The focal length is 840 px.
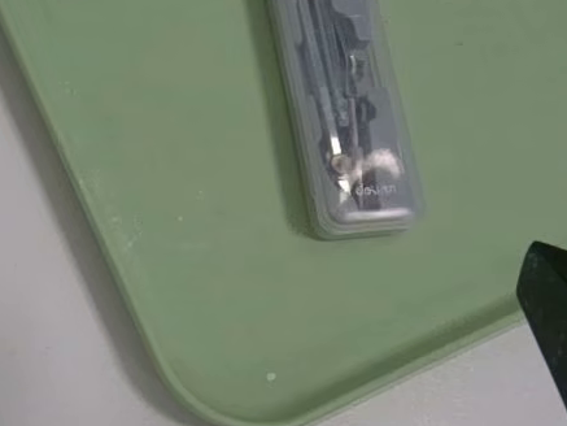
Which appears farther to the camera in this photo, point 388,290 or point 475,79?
point 475,79

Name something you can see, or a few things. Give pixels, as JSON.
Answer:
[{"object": "clear compass case", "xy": [336, 62]}]

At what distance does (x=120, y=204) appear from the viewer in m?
0.258

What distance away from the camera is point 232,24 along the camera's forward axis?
0.961 feet

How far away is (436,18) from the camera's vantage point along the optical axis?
322 millimetres

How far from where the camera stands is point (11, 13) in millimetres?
267

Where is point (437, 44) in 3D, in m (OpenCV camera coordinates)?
(0.053, -0.059, 0.319)

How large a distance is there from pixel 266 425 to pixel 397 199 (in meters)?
0.084

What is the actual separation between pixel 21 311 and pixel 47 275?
13mm

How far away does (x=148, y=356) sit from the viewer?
0.800 feet

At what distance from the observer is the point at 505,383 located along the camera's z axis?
0.285 meters

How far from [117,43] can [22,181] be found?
0.057 metres

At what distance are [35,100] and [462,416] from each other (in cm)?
16.9

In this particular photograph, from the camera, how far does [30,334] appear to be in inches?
9.37

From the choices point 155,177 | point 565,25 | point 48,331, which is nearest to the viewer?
point 48,331

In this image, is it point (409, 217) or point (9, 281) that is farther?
point (409, 217)

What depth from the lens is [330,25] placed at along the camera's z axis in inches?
11.44

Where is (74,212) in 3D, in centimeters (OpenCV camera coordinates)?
(-6.5, 0.0, 25.5)
